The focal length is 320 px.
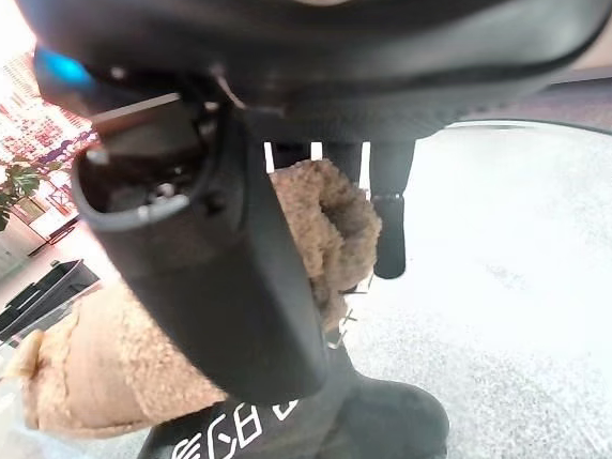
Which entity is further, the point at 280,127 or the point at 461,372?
the point at 461,372

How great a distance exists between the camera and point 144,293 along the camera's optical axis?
0.065 meters

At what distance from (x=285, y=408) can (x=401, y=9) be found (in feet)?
0.535

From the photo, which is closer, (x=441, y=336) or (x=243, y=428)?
(x=243, y=428)

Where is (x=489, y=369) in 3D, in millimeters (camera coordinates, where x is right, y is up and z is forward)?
(238, -181, 413)

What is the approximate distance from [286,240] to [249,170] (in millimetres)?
21

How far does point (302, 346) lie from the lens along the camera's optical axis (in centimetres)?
8.3

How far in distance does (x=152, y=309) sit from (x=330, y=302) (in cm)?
6.3

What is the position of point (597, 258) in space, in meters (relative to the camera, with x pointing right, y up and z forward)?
(0.449, -0.044, 0.489)

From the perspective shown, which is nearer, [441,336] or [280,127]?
[280,127]

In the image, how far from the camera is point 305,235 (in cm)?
10.7

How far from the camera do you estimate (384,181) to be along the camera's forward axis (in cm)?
11.9

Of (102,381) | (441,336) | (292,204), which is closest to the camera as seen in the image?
(292,204)

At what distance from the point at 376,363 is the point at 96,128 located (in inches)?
20.29

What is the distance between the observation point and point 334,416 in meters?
0.207

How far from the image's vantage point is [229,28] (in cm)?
4.9

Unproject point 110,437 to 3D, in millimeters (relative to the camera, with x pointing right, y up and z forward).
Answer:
(-100, -106, 165)

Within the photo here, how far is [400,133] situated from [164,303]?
0.063 meters

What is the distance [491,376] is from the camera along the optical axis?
1.330 ft

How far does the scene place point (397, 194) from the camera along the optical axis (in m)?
0.127

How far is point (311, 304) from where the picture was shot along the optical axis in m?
0.090

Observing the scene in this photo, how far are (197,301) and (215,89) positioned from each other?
4.1 centimetres

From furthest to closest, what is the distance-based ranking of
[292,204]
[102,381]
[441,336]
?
1. [441,336]
2. [102,381]
3. [292,204]
